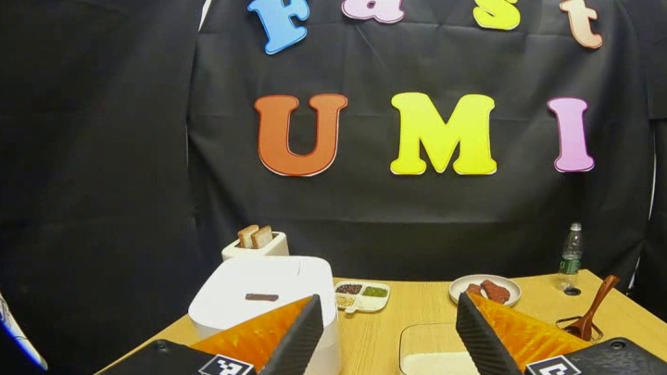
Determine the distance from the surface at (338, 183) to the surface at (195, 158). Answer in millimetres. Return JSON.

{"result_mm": 519}

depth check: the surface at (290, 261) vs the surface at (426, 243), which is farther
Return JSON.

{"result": "surface at (426, 243)"}

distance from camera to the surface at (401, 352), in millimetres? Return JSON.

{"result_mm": 425}

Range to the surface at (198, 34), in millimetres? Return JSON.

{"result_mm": 913}

